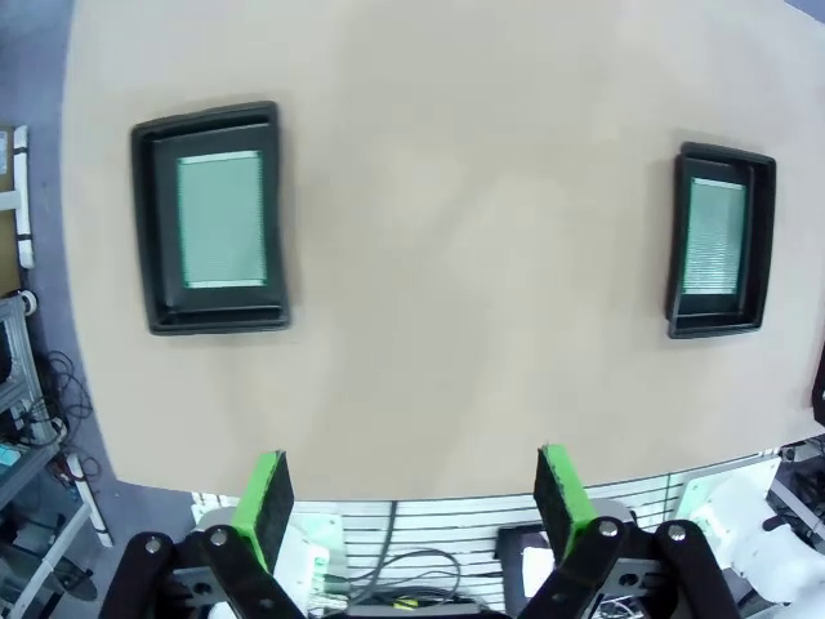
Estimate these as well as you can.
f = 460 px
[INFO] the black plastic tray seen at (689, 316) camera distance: 16.8 in.
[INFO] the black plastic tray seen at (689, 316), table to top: 1.2 in.
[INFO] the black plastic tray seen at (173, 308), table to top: 1.2 in.
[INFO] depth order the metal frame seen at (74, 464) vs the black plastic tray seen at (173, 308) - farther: The metal frame.
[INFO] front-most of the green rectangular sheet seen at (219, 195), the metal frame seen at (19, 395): The green rectangular sheet.
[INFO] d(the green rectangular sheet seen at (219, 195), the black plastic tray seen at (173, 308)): 4.6 in.
